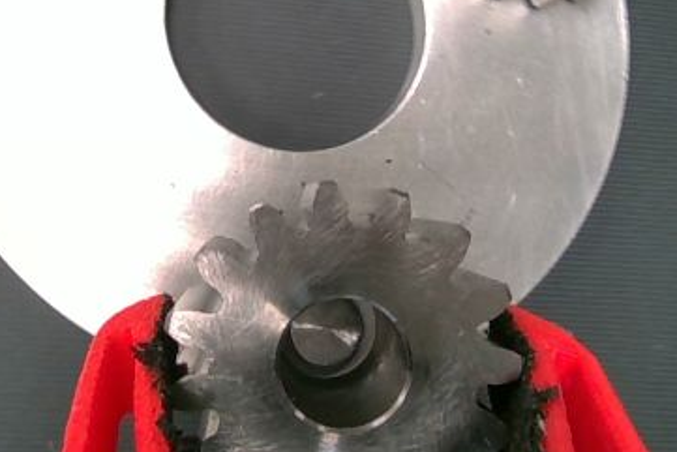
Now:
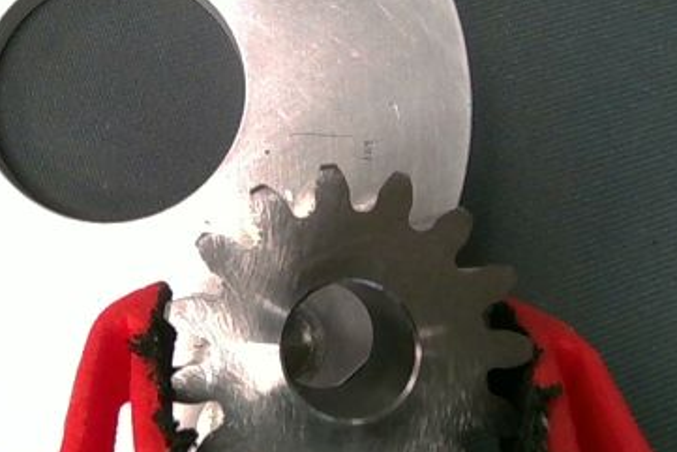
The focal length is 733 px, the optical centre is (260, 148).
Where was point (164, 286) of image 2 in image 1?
on the gripper
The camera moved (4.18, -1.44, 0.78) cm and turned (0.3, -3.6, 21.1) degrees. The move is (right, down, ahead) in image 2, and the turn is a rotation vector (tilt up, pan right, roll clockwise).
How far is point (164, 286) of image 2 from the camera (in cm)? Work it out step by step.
In image 1: it moves with the camera, so can't triangulate
Depth: about 9.3 cm
